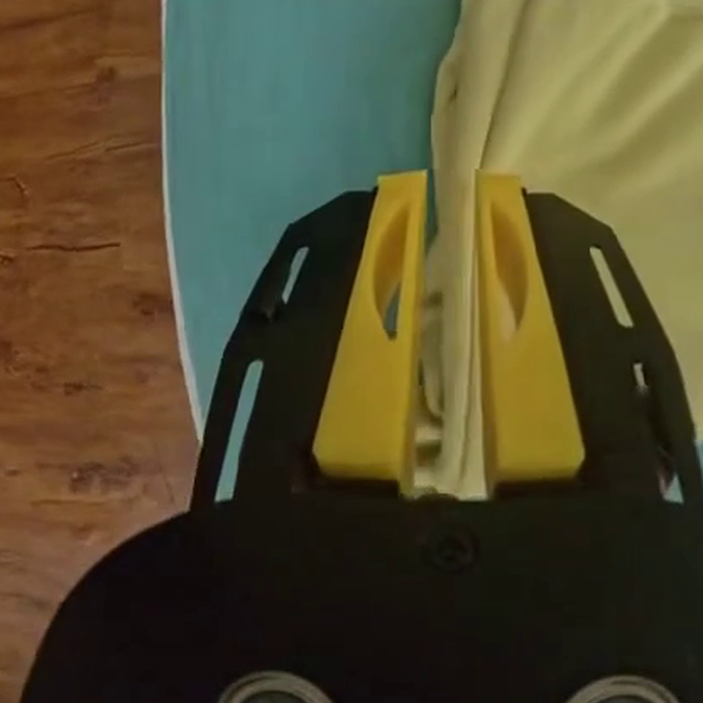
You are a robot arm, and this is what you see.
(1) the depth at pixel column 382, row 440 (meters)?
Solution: Pixel column 382, row 440 sits about 0.074m away.
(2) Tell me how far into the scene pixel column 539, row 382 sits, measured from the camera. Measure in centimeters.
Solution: Pixel column 539, row 382 sits about 7.4cm away.
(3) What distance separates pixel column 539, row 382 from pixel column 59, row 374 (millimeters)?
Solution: About 767mm apart.
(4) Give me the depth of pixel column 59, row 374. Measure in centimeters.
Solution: The depth is 67.9cm.
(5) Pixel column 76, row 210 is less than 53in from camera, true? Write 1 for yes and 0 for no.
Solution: 1
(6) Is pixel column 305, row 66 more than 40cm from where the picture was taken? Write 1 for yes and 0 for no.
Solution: 0
